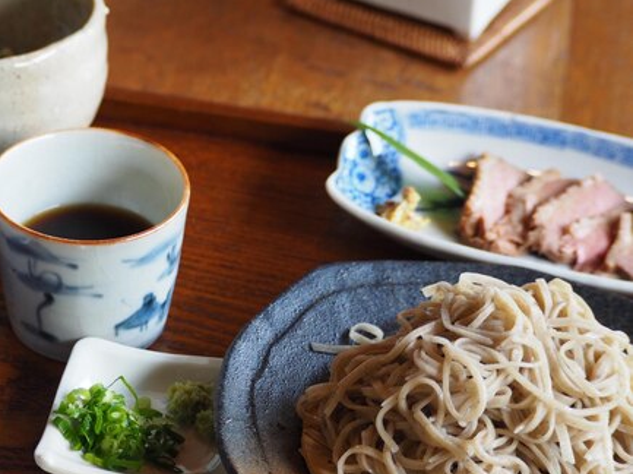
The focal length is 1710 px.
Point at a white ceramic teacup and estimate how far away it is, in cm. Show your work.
Pixel: (86, 266)
Endpoints: (66, 357), (92, 129)
Span in the image = sqrt((92 - 66)^2 + (357 - 129)^2) = 229 px
True span: about 9.3 cm
Depth = focal length * true span / span in the image = 1710 * 9.3 / 229 = 69.4 cm
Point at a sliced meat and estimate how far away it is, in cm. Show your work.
Pixel: (570, 212)
Endpoints: (529, 245), (608, 183)
Span in the image = sqrt((608 - 529)^2 + (245 - 183)^2) = 100 px
True span: about 4.5 cm
Depth = focal length * true span / span in the image = 1710 * 4.5 / 100 = 77.0 cm
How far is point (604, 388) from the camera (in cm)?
63.2
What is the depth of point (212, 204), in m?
0.79
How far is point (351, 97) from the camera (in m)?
0.87
